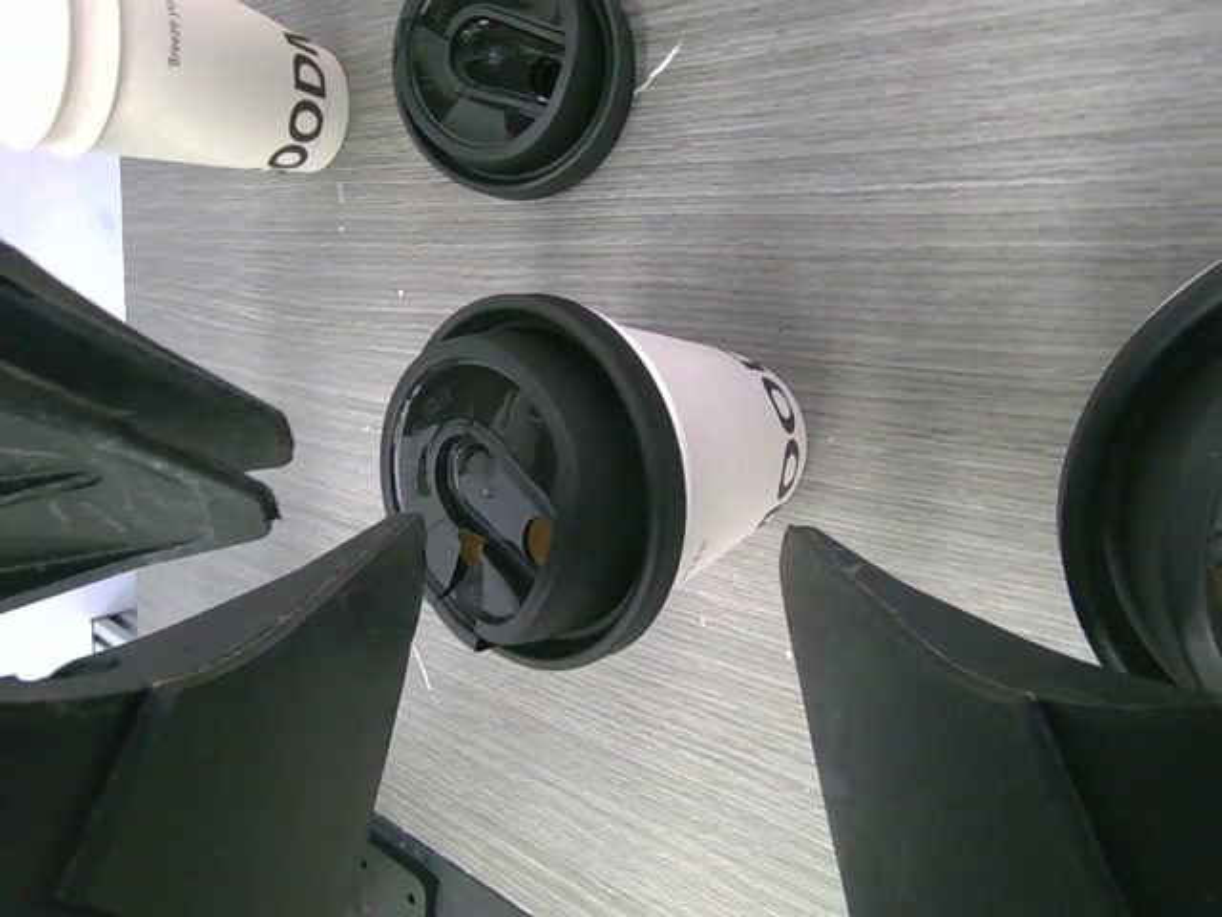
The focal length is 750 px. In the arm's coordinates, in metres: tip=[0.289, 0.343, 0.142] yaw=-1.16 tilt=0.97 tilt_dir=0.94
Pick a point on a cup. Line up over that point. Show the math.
Cup: at (583, 459)
Where the gripper would land: (614, 543)
Offset right in the picture ≈ -0.003 m
Offset up in the picture ≈ 0.018 m
Picture right, in the arm's axes = (cos(yaw), sin(yaw)) = (cos(-1.16), sin(-1.16)) = (0.399, -0.917)
Picture up, in the arm's axes = (-sin(yaw), cos(yaw)) = (0.917, 0.399)
Move = offset right × picture right + offset up × picture up = -0.003 × (0.399, -0.917) + 0.018 × (0.917, 0.399) = (0.015, 0.010) m
Target = tip + move = (0.289, 0.343) + (0.015, 0.010) = (0.304, 0.353) m
Length of the move = √(0.015² + 0.010²) = 0.018 m
Lined up before moving (within 0.02 m)? 0.018 < 0.02, so yes
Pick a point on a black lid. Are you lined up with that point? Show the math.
Black lid: at (510, 86)
Where the gripper would land: (614, 543)
Offset right in the picture ≈ -0.101 m
Offset up in the picture ≈ 0.138 m
Picture right, in the arm's axes = (cos(yaw), sin(yaw)) = (cos(-1.16), sin(-1.16)) = (0.399, -0.917)
Picture up, in the arm's axes = (-sin(yaw), cos(yaw)) = (0.917, 0.399)
Move = offset right × picture right + offset up × picture up = -0.101 × (0.399, -0.917) + 0.138 × (0.917, 0.399) = (0.086, 0.148) m
Target = tip + move = (0.289, 0.343) + (0.086, 0.148) = (0.375, 0.491) m
Length of the move = √(0.086² + 0.148²) = 0.171 m
Lined up (within 0.02 m)? 0.171 ≥ 0.02, so no
